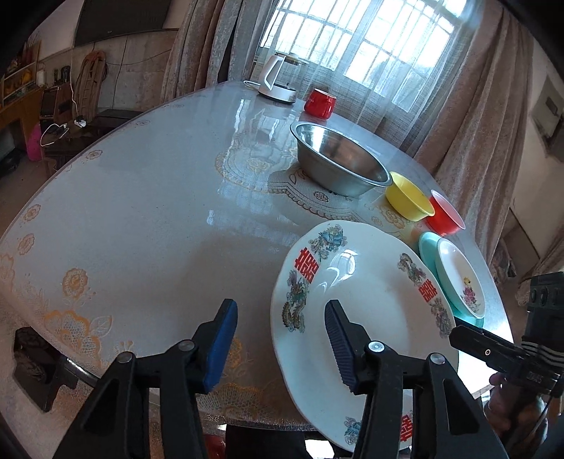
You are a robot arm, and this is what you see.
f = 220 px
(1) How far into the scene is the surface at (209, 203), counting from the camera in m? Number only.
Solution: 0.204
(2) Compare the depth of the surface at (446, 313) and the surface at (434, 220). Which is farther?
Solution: surface at (434, 220)
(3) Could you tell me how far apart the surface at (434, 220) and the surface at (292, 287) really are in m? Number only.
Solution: 0.402
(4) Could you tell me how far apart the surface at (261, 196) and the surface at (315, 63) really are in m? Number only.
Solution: 1.076
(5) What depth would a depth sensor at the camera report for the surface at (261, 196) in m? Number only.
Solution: 0.237
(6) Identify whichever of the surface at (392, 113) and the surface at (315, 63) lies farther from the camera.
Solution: surface at (392, 113)
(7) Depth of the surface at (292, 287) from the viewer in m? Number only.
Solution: 0.135
